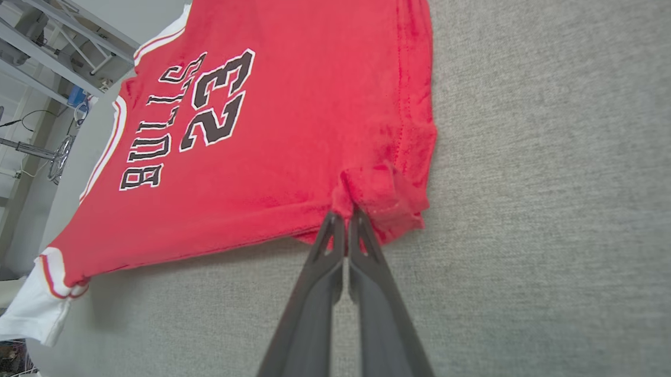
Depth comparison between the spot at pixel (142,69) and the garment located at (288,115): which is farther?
spot at pixel (142,69)
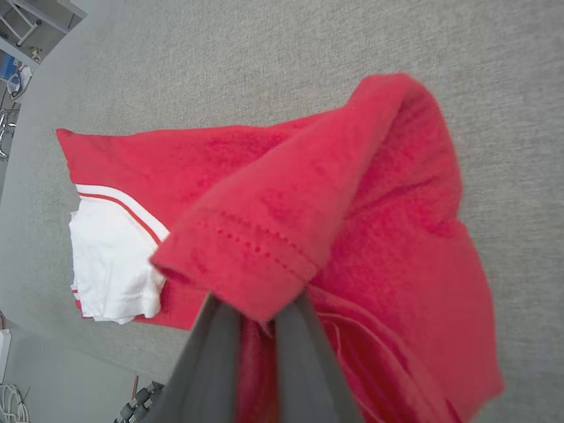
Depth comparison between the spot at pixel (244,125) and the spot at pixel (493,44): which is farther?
spot at pixel (244,125)
